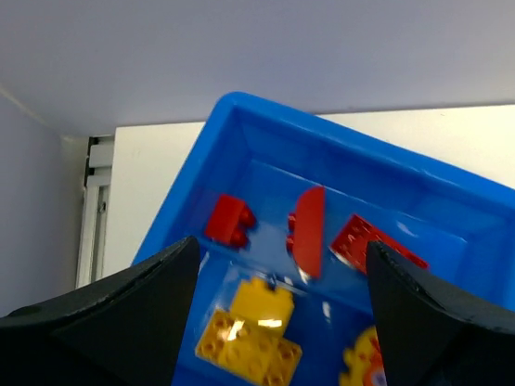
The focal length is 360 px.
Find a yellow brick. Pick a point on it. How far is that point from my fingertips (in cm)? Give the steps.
Where the fingertips would meet: at (281, 246), depth ~ 14.9 cm
Yellow brick: at (266, 307), depth ~ 20.2 cm
Forward = object depth - fingertip depth = 20.2 - 14.9 = 5.3 cm
Right of the fingertips ~ -1.0 cm
Down from the fingertips ~ 4.0 cm
Total distance = sqrt(forward**2 + right**2 + down**2) = sqrt(5.3**2 + (-1.0)**2 + 4.0**2) = 6.7 cm
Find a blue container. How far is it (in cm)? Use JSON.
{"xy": [261, 150], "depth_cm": 26.9}
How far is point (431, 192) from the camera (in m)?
0.222
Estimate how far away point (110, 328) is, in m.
0.082
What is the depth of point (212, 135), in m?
0.214
